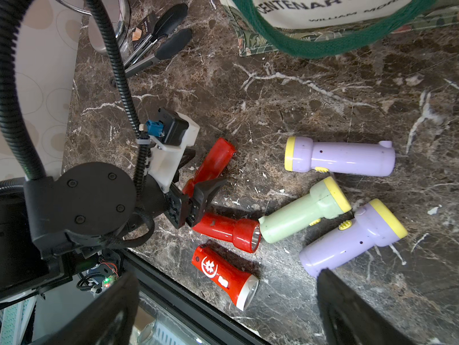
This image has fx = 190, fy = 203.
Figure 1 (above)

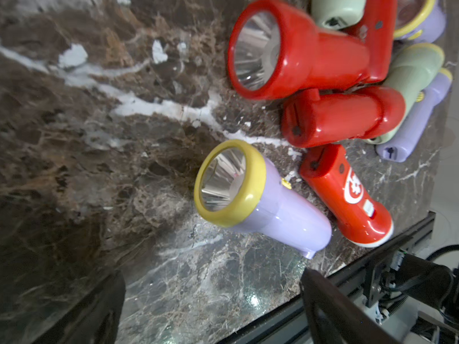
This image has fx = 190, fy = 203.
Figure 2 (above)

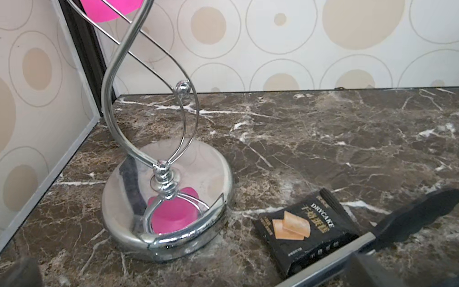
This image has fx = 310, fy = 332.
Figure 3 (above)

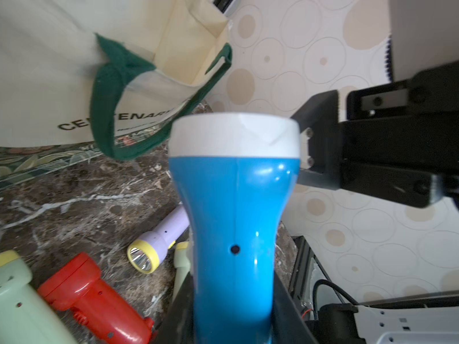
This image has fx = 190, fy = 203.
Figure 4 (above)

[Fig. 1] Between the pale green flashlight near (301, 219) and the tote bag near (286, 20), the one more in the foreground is the tote bag.
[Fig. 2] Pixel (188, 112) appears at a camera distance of 11 cm.
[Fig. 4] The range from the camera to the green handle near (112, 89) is 12 cm.
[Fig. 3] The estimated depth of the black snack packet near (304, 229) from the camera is 29 cm.
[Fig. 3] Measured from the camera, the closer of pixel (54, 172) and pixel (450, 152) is pixel (450, 152).
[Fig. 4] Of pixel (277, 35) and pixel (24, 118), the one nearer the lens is pixel (24, 118).
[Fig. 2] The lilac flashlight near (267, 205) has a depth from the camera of 10 cm.
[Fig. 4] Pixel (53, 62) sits 11 cm from the camera.
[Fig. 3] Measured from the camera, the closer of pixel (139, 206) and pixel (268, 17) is pixel (139, 206).
